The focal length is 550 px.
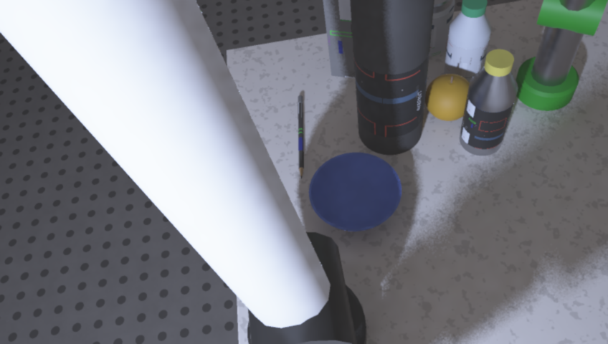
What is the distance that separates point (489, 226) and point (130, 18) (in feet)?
1.83

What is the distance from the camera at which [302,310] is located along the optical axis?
0.46 m

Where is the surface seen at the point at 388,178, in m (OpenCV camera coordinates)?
(0.108, 0.009, 0.695)

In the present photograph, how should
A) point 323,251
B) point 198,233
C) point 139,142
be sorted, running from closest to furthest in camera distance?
point 139,142, point 198,233, point 323,251

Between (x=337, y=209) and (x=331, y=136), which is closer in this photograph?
(x=337, y=209)

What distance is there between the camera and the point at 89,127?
24.6 cm

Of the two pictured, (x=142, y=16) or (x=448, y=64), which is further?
(x=448, y=64)

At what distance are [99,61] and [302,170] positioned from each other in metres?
0.54

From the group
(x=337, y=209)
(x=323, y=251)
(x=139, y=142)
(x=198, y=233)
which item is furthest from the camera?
(x=337, y=209)

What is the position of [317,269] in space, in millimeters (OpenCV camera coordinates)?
(11, 81, 452)

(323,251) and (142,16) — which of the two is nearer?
(142,16)

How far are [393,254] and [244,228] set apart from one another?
0.36m

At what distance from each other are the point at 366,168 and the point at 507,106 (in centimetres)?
18.8

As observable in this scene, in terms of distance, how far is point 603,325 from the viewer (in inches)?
22.97

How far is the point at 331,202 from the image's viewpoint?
704 mm

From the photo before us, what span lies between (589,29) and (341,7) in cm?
29.7

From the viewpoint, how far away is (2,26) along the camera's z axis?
19.6cm

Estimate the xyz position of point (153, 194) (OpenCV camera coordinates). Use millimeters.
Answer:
(-81, 12, 293)

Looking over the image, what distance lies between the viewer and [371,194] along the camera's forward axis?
703 millimetres

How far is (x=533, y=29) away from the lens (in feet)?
2.75

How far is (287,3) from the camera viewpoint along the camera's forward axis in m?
2.11

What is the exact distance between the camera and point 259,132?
31.03 inches

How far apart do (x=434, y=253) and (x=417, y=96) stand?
0.620 ft
